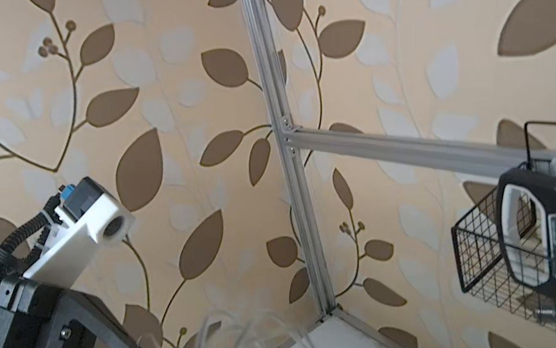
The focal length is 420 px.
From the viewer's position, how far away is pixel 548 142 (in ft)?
1.87

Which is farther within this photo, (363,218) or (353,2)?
(363,218)

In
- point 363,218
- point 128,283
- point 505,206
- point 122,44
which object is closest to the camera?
point 505,206

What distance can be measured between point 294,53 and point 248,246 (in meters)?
0.40

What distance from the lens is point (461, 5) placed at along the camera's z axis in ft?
1.91

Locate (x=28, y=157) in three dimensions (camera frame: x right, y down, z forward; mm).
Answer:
(-426, -26, 641)

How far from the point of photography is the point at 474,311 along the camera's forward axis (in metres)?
0.75

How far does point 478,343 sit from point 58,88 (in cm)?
80.3

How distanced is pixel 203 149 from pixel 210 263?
23.1 cm

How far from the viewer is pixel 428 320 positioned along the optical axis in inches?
33.01

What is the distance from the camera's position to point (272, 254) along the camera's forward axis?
3.256 ft

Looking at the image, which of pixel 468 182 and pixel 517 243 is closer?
pixel 517 243

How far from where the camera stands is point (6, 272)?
286 millimetres

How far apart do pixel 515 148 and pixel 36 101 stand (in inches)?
27.52

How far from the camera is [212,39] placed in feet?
2.72

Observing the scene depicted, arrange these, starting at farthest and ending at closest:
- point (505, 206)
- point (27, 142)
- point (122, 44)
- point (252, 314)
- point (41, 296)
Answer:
point (252, 314) → point (122, 44) → point (27, 142) → point (505, 206) → point (41, 296)

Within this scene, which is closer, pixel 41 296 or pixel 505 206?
pixel 41 296

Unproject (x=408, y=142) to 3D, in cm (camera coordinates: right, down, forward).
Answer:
(19.1, -4.5, 71.0)

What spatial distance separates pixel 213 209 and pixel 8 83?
45.7 centimetres

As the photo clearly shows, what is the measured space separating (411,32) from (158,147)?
0.46 metres

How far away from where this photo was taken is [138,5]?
72.6 centimetres

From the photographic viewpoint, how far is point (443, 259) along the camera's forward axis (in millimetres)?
753

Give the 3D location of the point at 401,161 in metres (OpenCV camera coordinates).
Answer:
(0.186, -0.018, 0.731)
